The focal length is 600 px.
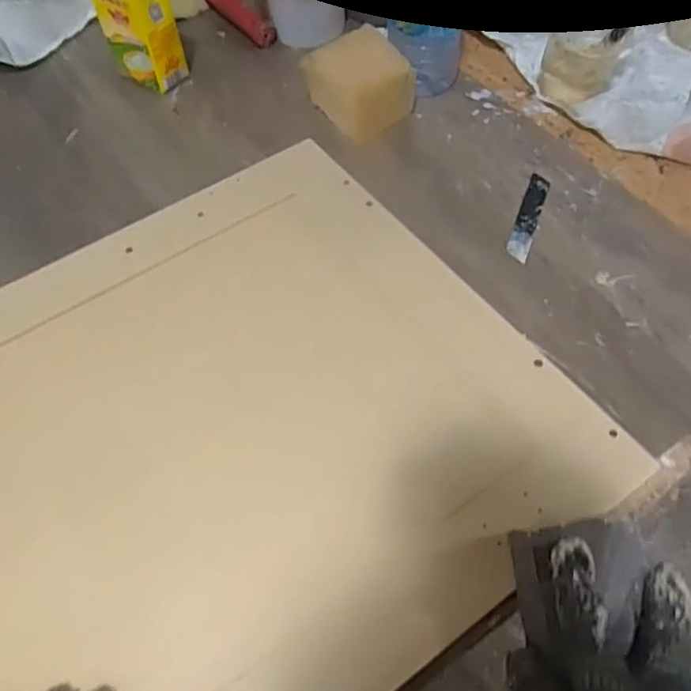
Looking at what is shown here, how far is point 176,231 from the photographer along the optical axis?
48.6 centimetres

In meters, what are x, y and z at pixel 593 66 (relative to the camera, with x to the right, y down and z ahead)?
(0.227, -0.256, 0.550)

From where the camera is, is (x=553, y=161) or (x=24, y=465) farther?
(x=553, y=161)

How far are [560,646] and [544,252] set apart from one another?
0.293m

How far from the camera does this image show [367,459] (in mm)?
387

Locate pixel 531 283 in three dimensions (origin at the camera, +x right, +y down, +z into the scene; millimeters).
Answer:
(143, -48, 462)

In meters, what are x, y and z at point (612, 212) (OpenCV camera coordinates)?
(0.221, -0.110, 0.499)

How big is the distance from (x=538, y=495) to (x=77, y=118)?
0.543m

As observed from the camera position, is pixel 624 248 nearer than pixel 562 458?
No

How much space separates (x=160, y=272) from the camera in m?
0.471

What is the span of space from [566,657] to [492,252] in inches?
11.68

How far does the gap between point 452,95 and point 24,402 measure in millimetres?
467

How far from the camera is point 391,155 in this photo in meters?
0.546

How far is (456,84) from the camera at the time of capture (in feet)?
1.958

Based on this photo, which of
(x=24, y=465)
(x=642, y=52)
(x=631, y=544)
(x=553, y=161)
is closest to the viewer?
(x=631, y=544)

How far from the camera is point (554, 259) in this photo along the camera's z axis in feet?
1.551

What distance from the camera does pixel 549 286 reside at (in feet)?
1.507

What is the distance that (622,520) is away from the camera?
326 millimetres

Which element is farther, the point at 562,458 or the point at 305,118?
the point at 305,118

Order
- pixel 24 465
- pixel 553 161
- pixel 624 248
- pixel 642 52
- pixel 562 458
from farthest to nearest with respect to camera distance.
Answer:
1. pixel 642 52
2. pixel 553 161
3. pixel 624 248
4. pixel 24 465
5. pixel 562 458

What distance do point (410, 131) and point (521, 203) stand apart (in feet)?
0.428

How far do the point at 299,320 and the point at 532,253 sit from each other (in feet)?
0.634

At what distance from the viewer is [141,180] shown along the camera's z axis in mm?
548
